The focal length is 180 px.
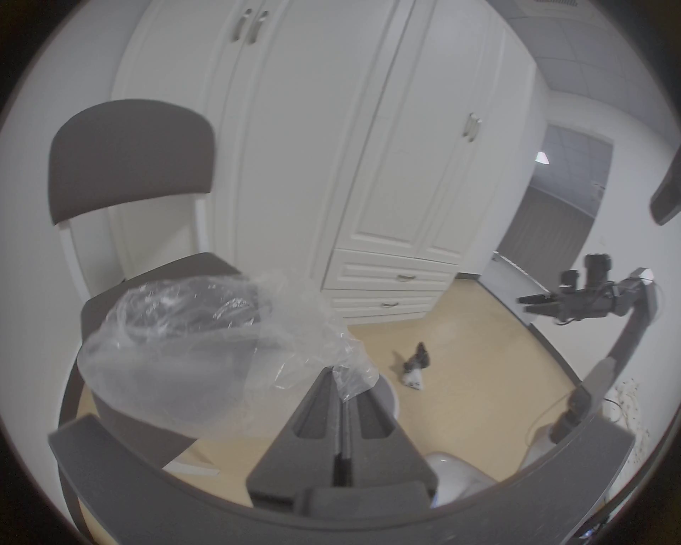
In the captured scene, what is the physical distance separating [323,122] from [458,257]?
0.918m

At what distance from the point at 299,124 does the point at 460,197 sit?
694 mm

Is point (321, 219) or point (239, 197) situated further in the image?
point (321, 219)

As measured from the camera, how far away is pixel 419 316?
3.786 ft

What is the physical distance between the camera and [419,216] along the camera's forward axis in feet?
2.236

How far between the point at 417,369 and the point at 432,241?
583 mm

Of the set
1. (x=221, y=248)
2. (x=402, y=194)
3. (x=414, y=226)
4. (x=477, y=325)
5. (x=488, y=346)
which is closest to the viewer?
(x=221, y=248)

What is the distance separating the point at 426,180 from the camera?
595mm

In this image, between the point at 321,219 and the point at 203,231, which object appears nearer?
the point at 203,231

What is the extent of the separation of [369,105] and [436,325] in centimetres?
127.3

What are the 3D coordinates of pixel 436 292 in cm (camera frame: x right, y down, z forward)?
(58.5, 11.2, 103.8)

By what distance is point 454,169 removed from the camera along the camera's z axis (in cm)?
59.3

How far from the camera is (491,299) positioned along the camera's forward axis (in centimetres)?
189.8

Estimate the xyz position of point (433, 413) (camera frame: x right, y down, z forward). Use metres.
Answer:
(0.407, 0.611, 0.628)

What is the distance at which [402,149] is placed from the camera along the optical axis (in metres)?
0.505

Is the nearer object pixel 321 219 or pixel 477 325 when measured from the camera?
pixel 321 219

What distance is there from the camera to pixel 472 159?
581 mm

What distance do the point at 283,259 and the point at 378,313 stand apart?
60.3cm

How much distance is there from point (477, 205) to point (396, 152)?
1.796ft

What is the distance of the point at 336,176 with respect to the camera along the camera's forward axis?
50.7 centimetres

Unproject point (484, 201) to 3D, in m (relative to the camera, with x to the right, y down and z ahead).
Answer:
(0.716, -0.360, 0.734)

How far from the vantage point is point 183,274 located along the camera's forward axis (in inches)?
13.37

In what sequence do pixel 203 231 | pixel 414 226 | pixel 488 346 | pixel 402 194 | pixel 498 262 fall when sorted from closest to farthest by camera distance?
pixel 203 231 → pixel 402 194 → pixel 414 226 → pixel 488 346 → pixel 498 262
